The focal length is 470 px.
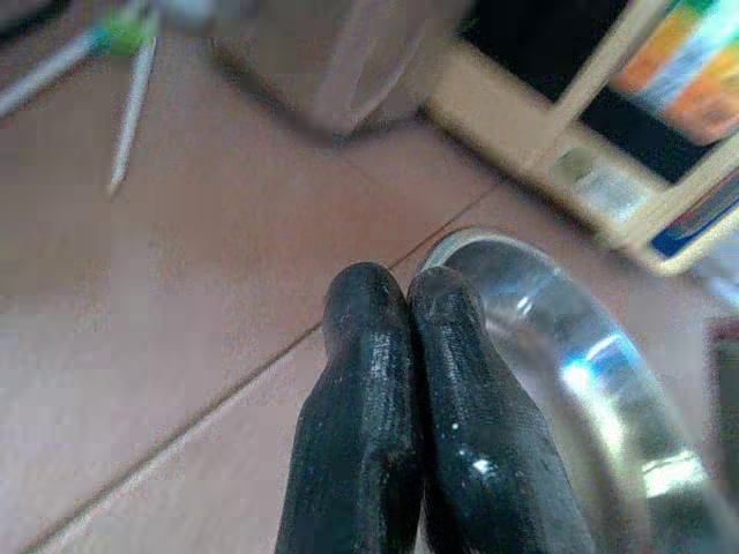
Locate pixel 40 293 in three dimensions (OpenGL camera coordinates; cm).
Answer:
(-11.1, -0.6, -15.5)

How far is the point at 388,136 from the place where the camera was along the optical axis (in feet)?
1.05

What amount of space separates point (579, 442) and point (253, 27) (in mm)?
259

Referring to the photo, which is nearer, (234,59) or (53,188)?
(53,188)

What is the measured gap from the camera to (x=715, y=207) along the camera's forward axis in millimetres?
276

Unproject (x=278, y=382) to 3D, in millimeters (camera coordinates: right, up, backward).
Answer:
(-34, -38, -167)

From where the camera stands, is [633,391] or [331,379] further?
[633,391]

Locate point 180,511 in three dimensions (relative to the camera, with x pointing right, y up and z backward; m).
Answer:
(-0.054, -0.066, -0.130)

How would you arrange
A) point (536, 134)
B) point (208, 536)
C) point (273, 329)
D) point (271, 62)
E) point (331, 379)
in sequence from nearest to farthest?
1. point (331, 379)
2. point (208, 536)
3. point (273, 329)
4. point (271, 62)
5. point (536, 134)

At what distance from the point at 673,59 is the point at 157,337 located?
290 millimetres

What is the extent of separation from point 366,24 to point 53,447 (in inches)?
8.24

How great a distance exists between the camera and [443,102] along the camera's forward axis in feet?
1.06

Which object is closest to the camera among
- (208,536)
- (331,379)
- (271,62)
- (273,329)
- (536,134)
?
(331,379)

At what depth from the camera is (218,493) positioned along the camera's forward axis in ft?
0.45

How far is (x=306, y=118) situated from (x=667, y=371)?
10.17 inches

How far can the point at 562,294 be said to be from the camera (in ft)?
0.66

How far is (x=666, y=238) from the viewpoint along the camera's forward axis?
29.7 centimetres

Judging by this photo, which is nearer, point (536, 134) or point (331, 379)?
point (331, 379)

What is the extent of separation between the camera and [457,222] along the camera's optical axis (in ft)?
0.94

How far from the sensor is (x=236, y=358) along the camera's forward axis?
16.7cm

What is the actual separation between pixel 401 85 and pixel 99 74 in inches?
6.27

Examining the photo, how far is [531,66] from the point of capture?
0.29 metres
